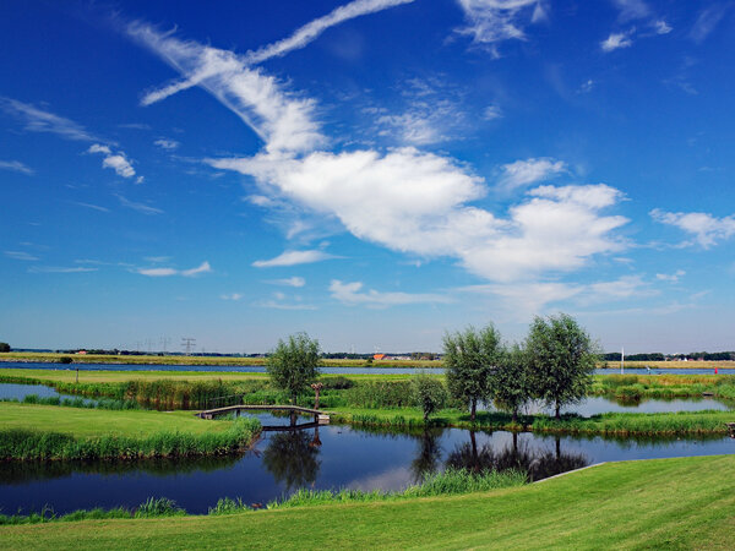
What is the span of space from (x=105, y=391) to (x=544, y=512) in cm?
5866

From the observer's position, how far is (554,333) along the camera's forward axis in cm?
4722

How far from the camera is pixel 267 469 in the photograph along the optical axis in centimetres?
2869

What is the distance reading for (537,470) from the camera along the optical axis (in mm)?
28156

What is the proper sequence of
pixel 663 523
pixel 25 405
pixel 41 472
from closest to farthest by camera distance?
pixel 663 523 < pixel 41 472 < pixel 25 405

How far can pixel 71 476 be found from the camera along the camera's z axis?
2522cm

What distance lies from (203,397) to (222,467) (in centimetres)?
2864

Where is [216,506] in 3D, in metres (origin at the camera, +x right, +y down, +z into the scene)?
(-6.68, 10.20, 21.34)

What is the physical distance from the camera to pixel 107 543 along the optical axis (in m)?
14.0

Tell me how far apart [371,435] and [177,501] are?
21.2 m

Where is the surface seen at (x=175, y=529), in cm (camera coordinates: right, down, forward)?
(-614, 814, 1547)

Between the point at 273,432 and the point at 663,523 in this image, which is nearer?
the point at 663,523

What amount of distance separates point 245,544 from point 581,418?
39139mm

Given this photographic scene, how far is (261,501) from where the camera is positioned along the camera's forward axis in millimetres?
22203

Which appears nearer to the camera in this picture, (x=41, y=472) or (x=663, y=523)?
(x=663, y=523)

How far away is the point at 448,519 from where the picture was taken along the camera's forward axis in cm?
1648

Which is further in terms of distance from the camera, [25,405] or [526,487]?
[25,405]

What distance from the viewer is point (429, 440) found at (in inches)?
1513

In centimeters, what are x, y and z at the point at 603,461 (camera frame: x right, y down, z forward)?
(1501, 1182, 3077)

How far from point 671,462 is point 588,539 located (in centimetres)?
1742

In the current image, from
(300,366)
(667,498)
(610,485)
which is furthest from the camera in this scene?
(300,366)

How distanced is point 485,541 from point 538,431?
3180 cm

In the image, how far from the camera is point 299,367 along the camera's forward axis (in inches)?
2141
